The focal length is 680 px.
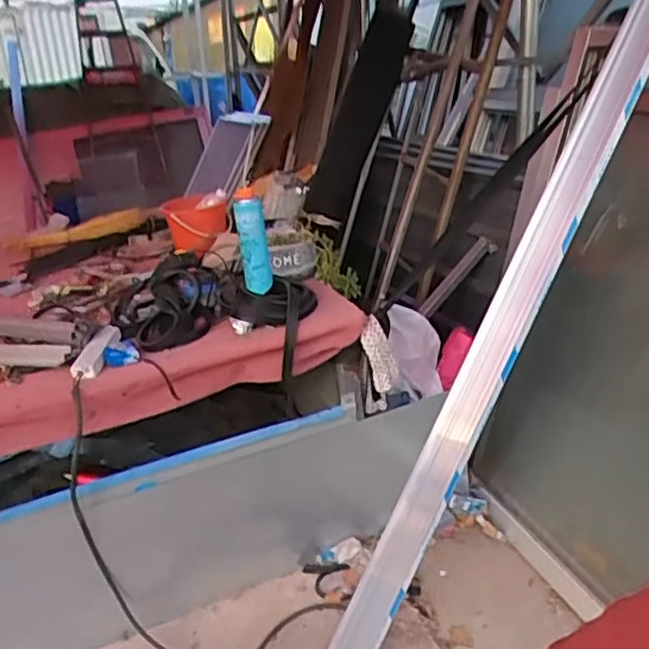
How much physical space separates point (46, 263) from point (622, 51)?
7.185 feet

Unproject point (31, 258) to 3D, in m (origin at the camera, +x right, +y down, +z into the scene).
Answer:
(-1.116, -0.251, 2.572)

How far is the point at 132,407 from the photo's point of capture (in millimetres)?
1544

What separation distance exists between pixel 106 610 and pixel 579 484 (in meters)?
1.460

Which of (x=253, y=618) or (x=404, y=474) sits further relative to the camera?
(x=404, y=474)

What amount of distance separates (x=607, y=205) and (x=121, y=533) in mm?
2002

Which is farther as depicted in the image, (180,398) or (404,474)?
(404,474)

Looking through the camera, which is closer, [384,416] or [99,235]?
[384,416]

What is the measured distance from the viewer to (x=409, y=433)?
2.017 meters

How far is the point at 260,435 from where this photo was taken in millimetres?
1759

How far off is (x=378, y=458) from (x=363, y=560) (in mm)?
296

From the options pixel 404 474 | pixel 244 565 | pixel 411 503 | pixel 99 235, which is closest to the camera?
pixel 411 503

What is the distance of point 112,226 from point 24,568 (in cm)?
135.5

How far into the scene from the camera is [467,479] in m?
2.091

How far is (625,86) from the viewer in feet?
3.561

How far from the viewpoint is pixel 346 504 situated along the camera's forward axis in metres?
2.045

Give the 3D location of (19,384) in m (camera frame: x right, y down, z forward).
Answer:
(-0.662, 0.130, 1.467)

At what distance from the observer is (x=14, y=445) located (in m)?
1.466

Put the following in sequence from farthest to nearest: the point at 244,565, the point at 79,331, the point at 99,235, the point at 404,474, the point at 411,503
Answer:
the point at 99,235
the point at 404,474
the point at 244,565
the point at 411,503
the point at 79,331

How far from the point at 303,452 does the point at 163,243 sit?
1131mm

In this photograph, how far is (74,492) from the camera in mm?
1565

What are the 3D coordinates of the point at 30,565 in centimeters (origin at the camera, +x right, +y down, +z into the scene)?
(-68.7, 56.2, 157.8)

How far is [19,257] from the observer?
254.4cm
